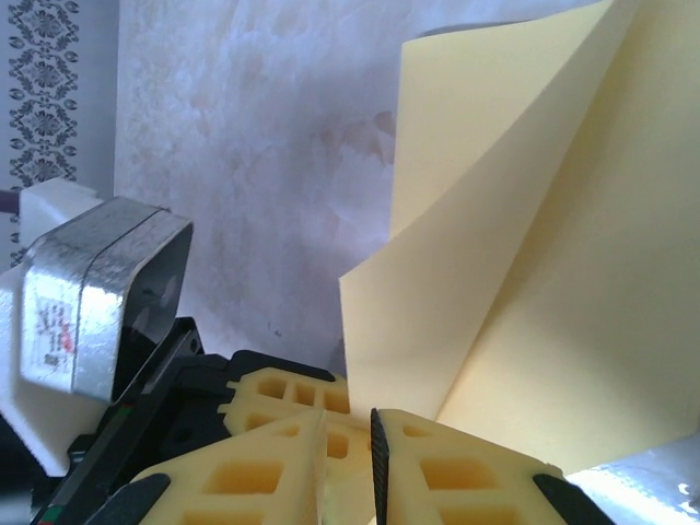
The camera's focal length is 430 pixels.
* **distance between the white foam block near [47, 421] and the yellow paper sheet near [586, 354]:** 14.6 centimetres
